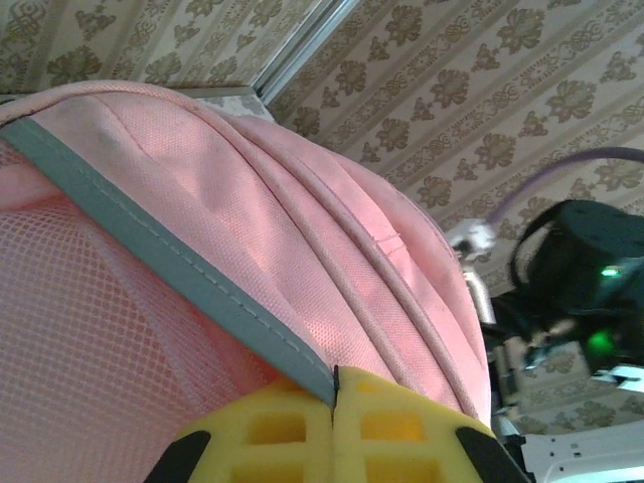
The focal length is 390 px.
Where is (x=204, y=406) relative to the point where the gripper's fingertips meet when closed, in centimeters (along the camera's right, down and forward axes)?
(-3.5, 1.1, 1.5)

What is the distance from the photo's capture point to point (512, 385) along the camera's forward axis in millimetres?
243

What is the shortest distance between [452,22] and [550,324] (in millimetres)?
587

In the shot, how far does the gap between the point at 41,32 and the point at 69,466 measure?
0.48 metres

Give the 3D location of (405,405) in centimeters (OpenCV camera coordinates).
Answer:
(1.5, 3.0, 7.1)

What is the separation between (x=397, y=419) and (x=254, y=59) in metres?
0.80

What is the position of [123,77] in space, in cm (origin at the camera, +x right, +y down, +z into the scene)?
(-29.0, -23.5, 55.6)

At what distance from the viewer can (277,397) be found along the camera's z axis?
0.07 metres

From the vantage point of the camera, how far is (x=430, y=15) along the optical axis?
0.68 metres

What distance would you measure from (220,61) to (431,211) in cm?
48.8

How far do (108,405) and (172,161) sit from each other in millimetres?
72

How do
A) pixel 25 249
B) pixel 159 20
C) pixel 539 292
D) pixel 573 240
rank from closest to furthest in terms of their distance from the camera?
pixel 25 249
pixel 573 240
pixel 539 292
pixel 159 20

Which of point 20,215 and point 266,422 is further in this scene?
point 20,215

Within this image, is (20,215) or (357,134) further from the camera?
(357,134)

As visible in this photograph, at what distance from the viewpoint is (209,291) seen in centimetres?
8.5

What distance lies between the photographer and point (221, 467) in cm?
5.6

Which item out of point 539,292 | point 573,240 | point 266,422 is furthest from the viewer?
point 539,292

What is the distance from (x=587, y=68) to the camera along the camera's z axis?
610mm

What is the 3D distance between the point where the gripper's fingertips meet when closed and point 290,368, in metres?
0.02

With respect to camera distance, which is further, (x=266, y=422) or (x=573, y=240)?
(x=573, y=240)

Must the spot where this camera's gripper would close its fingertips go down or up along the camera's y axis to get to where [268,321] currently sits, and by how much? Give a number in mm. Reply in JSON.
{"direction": "up", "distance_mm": 17}

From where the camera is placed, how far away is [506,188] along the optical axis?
2.367 feet

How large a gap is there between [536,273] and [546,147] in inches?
19.62

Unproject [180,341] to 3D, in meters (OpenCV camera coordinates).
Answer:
(-0.041, 0.028, 0.110)

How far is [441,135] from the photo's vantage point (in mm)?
741

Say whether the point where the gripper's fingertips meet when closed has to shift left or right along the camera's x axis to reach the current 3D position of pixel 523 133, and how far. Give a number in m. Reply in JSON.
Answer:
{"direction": "right", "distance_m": 0.344}

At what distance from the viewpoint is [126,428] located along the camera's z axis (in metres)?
0.11
